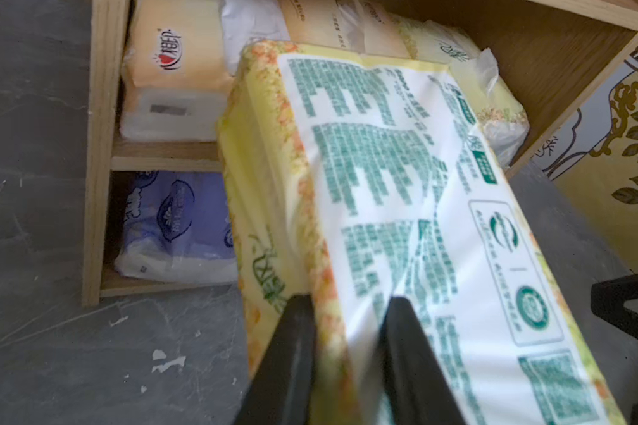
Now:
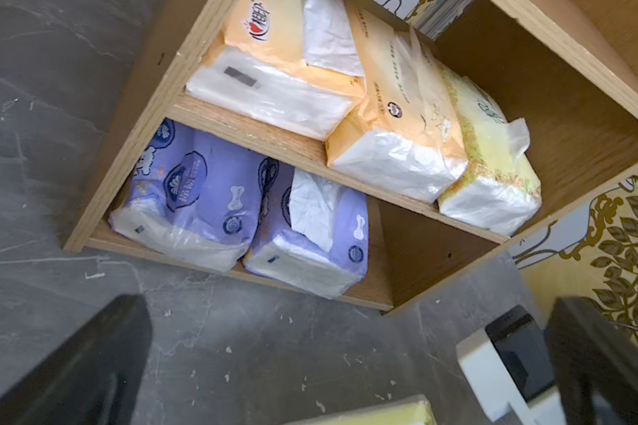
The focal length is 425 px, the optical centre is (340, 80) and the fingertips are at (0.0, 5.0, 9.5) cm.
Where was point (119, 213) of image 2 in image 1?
[120, 260]
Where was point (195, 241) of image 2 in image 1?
[198, 264]
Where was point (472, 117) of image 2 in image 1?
[434, 64]
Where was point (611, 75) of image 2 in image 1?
out of view
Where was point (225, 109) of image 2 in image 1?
[170, 142]
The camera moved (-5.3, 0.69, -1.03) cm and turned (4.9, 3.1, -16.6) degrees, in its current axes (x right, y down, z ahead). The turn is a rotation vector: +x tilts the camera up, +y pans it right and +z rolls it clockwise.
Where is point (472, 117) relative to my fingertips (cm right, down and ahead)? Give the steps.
Same point in image 1: (434, 64)
Lens distortion: small
Without the rotation = (434, 64) rotated by (-4.9, -3.1, 16.6) degrees = (406, 124)
Parallax in x = 406 − 472 = -66 px
Pixels from centre = 406 − 340 = 66 px
Depth = (focal length × move right − pixels from centre × move ahead) / parallax = (425 × (-5.3) − 66 × (-1.03)) / (-66) = (-2252.5 − (-67.98)) / (-66) = -2184.52 / (-66) = 33.1 cm
Right of the camera ≈ 10.2 cm
Down from the camera ≈ 2.7 cm
Offset = (right, down, depth) − fingertips = (10.2, 2.7, 33.1) − (0.0, 5.0, 9.5) = (10.2, -2.3, 23.6) cm
Would closing now pinch that exact spot? no
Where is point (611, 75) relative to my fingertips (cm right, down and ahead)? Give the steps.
Same point in image 1: out of view, so can't triangulate
Estimated depth ≈ 24.7 cm
Right of the camera = (x − centre x) × depth / focal length = (611 − 340) × 24.7 / 425 = 15.7 cm
Down from the camera = (y − centre y) × depth / focal length = (75 − 80) × 24.7 / 425 = -0.3 cm
Offset = (right, down, depth) − fingertips = (15.7, -0.3, 24.7) − (0.0, 5.0, 9.5) = (15.7, -5.3, 15.2) cm
Would closing now pinch that exact spot? no
